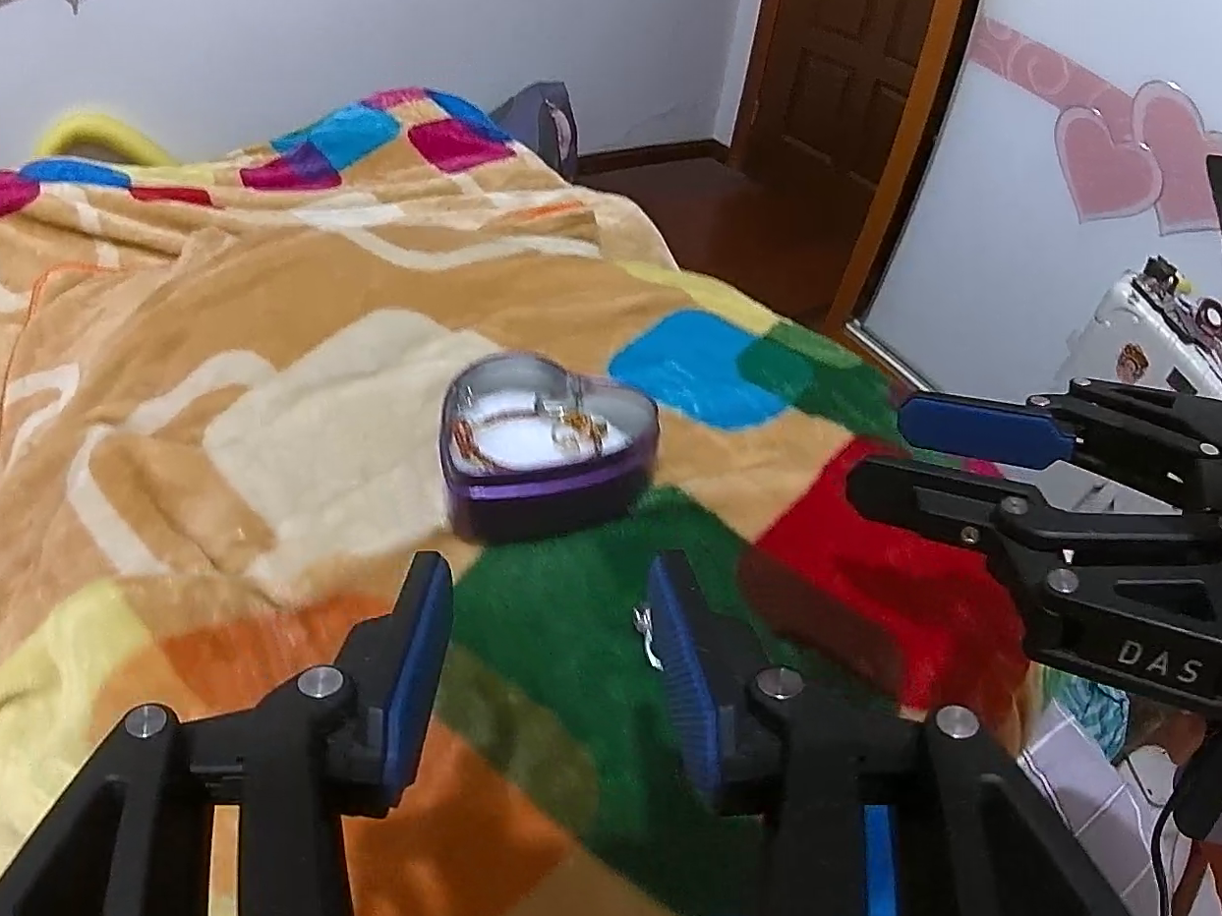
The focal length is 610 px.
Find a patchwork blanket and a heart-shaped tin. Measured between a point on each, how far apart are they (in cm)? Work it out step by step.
Patchwork blanket: at (177, 397), depth ≈ 29.6 cm
Heart-shaped tin: at (510, 441), depth ≈ 27.4 cm
Offset in the image plane ≈ 19.5 cm
Depth offset = 29.6 - 27.4 = 2.2 cm
Total distance = sqrt(offset in the image plane^2 + depth offset^2) = sqrt(19.5^2 + 2.2^2) = 19.6 cm
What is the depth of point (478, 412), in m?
0.289
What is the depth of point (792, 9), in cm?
157.4
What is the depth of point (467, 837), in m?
0.148
